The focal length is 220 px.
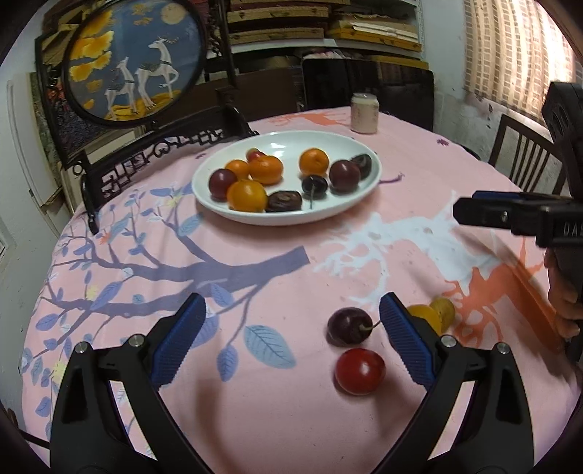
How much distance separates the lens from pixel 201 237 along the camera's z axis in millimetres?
237

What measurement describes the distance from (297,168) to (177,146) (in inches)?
10.71

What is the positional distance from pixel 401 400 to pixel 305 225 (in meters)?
0.190

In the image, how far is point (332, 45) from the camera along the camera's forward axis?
94.0cm

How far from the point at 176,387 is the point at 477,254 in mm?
308

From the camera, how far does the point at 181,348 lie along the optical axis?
8.0 centimetres

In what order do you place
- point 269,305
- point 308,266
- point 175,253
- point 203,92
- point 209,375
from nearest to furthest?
1. point 209,375
2. point 269,305
3. point 308,266
4. point 175,253
5. point 203,92

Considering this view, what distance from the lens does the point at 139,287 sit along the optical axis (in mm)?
190

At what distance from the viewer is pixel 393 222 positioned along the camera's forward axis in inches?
9.18

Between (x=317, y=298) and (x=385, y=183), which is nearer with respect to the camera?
(x=317, y=298)

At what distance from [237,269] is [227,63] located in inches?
17.44

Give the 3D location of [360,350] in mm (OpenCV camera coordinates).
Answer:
(42, 74, 120)

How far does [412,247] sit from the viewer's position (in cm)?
20.4

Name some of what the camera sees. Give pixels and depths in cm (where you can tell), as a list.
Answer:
- white plate [349, 140]: 33.7 cm
- dark cherry [348, 326]: 13.4 cm
- pale drink can [364, 113]: 42.3 cm
- brownish-yellow longan [444, 308]: 13.0 cm
- red plum [360, 370]: 10.7 cm
- wooden chair [524, 156]

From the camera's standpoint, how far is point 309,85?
963 mm

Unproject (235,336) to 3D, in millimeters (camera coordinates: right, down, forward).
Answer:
(-42, 80, 154)

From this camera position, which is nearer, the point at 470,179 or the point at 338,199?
the point at 338,199

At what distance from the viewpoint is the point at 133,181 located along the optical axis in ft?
1.239
